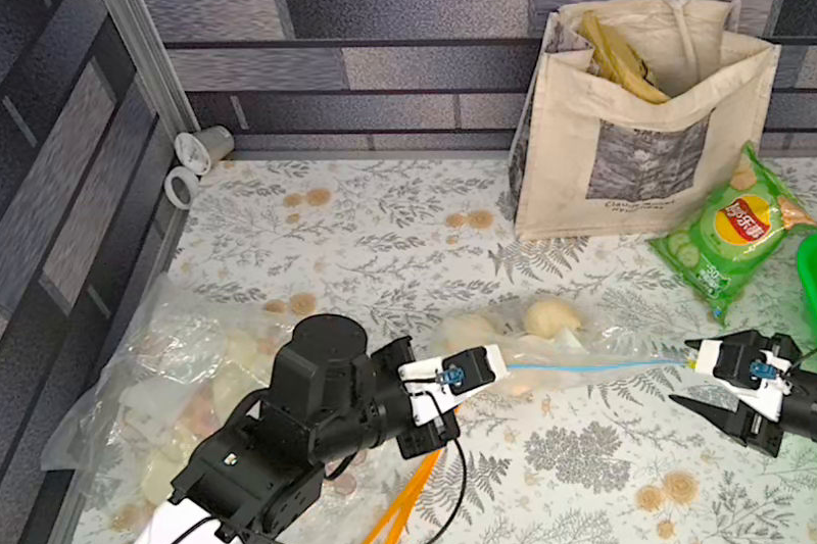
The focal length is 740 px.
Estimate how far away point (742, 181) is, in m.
1.022
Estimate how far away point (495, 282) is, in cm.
108.0
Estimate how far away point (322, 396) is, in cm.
55.1
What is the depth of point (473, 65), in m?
1.143
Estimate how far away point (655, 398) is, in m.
0.960
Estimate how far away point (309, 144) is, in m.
1.266
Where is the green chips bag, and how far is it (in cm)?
(715, 252), 101.4 cm
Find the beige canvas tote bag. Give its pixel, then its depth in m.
(627, 116), 0.911 m
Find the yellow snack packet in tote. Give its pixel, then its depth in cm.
(615, 56), 96.9 cm
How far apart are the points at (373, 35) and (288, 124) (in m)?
0.240
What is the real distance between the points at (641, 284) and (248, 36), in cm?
68.4
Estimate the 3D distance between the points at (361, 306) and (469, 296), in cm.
15.4
